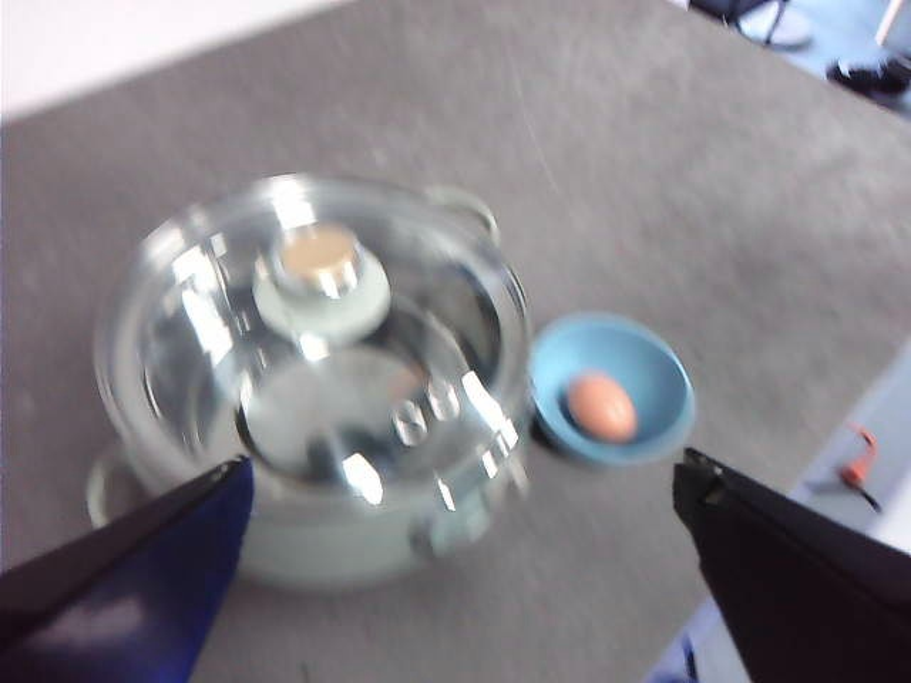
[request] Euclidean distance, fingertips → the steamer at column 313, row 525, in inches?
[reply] 7.9
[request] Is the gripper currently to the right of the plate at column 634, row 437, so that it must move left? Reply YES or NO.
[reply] NO
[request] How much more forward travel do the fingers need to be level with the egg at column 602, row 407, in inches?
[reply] 12.3
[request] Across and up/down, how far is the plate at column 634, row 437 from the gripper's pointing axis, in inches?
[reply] 4.8 right, then 6.3 down
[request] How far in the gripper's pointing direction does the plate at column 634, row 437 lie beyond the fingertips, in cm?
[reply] 30.4
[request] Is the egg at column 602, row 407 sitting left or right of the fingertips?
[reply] right
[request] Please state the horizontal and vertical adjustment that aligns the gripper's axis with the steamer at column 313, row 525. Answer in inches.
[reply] 2.9 left, then 4.7 down
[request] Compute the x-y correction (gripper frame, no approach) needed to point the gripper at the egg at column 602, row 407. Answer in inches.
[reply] 4.0 right, then 5.5 down
